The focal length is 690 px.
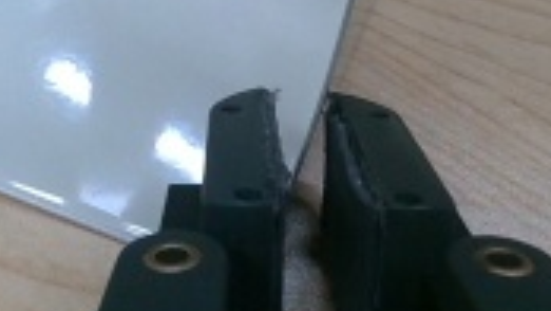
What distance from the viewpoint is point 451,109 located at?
0.412 ft

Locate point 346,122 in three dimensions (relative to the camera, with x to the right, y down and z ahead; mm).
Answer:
(10, -5, 94)

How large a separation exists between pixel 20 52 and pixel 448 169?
0.081 meters

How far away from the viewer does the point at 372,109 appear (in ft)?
0.319

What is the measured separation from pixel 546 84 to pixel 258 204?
0.252 feet

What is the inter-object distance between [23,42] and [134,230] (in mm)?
45

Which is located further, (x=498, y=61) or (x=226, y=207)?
(x=498, y=61)

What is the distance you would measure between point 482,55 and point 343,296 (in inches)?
2.53

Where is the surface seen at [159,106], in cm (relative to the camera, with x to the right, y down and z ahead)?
(-2.1, -0.9, 12.3)

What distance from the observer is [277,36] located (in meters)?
0.131

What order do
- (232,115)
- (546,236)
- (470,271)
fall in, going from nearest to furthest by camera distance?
(470,271) < (232,115) < (546,236)

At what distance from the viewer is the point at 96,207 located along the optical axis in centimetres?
11.3

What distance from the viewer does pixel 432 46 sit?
13.2cm

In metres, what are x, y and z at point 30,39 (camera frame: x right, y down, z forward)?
(-0.047, -0.022, 0.128)

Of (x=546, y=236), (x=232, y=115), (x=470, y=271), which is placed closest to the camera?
(x=470, y=271)

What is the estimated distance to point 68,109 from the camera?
0.399 ft

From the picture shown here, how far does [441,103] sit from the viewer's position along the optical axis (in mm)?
126

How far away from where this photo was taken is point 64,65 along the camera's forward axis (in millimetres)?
126

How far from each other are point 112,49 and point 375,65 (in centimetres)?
4.9

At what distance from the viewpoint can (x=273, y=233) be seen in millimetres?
76

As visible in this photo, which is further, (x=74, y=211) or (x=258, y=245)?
(x=74, y=211)

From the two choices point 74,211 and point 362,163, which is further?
point 74,211
